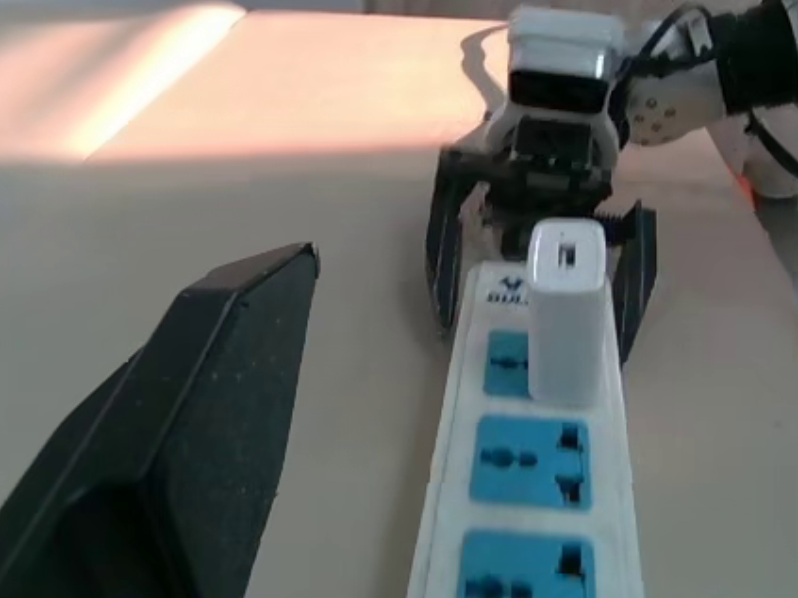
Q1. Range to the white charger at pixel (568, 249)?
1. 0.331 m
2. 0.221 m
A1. 2. 0.221 m

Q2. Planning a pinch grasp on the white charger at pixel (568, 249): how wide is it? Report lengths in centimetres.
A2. 2.2 cm

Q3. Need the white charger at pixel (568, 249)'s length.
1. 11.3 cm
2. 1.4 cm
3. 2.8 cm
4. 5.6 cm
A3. 4. 5.6 cm

